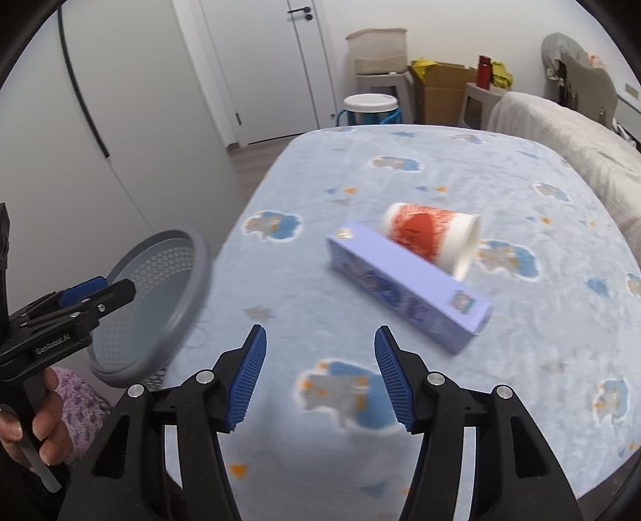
Question: How far back from the lens is the point at (255, 66)? Answer in feet.
Answer: 4

Question: Report the depth value at the point at (234, 144). Answer in feet.
Answer: 6

Question: whether the point at (219, 330) is farther from the viewer than the point at (220, 85)
Reply YES or NO.
Answer: NO

Question: If I'm looking through this camera, how far away is the point at (340, 63)? Answer in feet.
Answer: 4

Question: Say which is nearer to the lens: the point at (404, 226) or the point at (316, 156).
Answer: point at (404, 226)

Question: The point at (316, 156) is how far from the point at (219, 330)? Answer in feet.
Answer: 1

